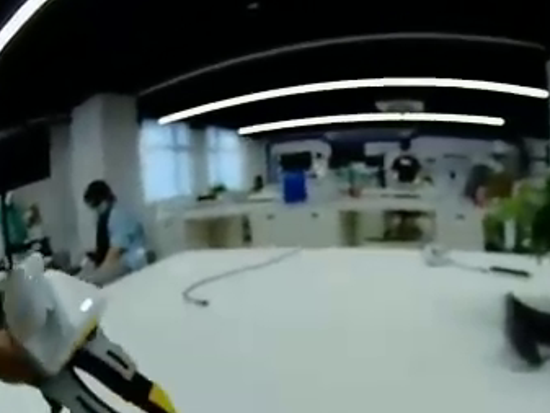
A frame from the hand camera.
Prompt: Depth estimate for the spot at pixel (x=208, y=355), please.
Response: 1.6 feet

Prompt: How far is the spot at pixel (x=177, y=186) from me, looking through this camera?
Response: 15.0 feet

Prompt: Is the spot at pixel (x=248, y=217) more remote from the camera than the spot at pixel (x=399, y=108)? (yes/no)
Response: no

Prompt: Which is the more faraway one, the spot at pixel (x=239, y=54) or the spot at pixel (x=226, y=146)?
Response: the spot at pixel (x=226, y=146)

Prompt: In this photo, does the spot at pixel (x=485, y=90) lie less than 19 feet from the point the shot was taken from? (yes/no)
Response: yes

